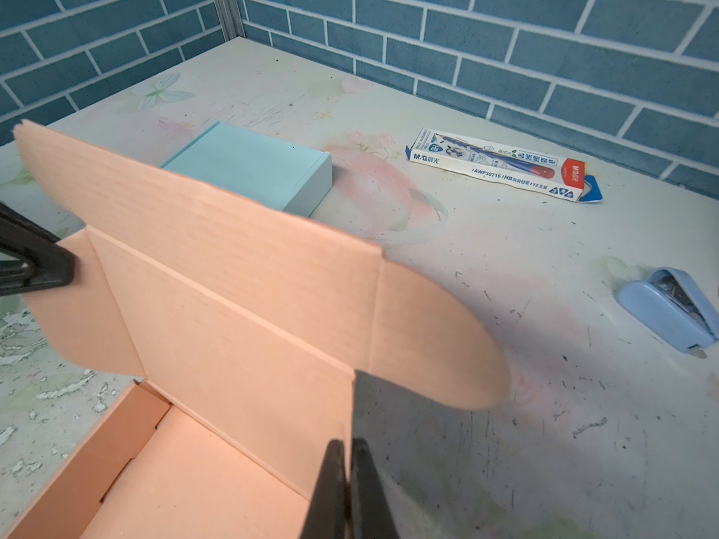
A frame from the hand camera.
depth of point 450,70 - 46.4 cm
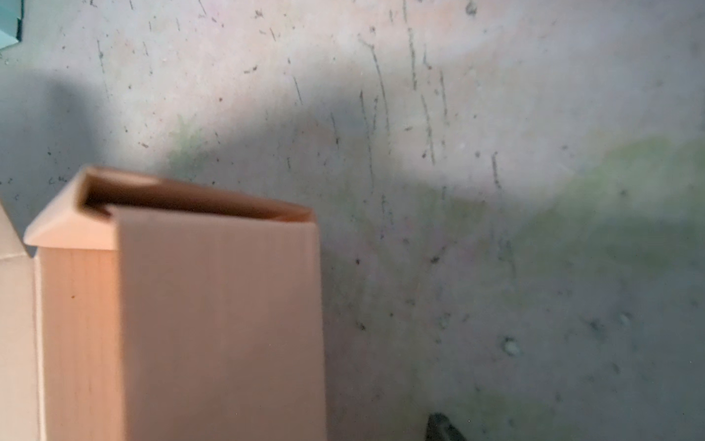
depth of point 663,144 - 8.6 cm
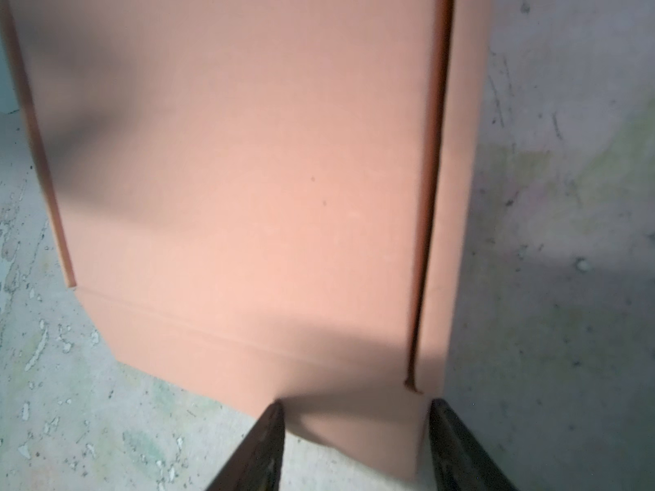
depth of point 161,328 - 10.7 cm
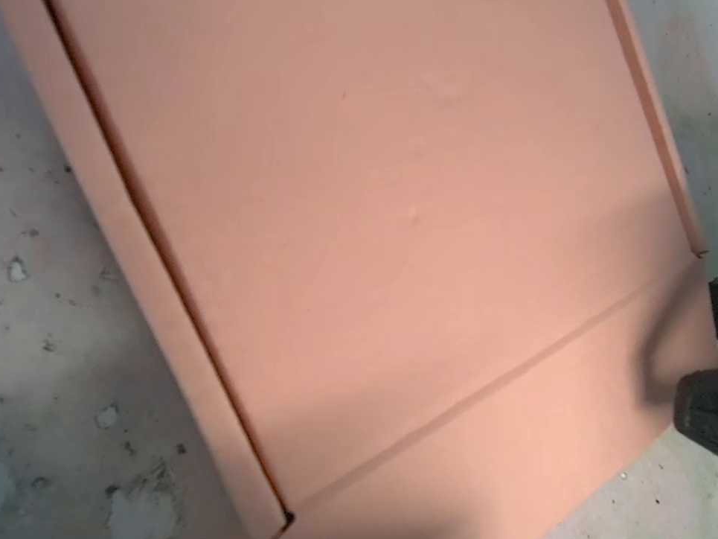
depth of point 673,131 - 23.1 cm
